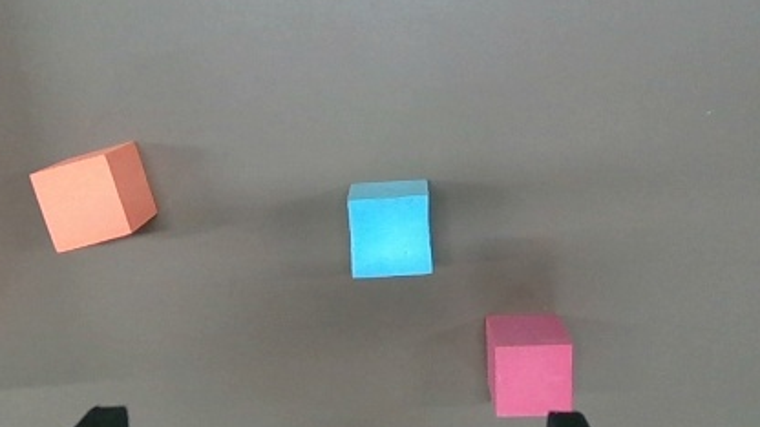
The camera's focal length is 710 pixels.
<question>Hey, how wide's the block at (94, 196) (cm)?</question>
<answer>About 7.7 cm, judging by the image.</answer>
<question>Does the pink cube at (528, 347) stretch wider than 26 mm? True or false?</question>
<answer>true</answer>
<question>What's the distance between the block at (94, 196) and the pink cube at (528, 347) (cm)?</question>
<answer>About 33.8 cm apart.</answer>
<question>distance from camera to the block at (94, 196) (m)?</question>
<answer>I'd estimate 0.514 m.</answer>
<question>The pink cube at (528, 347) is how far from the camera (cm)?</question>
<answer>That's 52.5 cm.</answer>
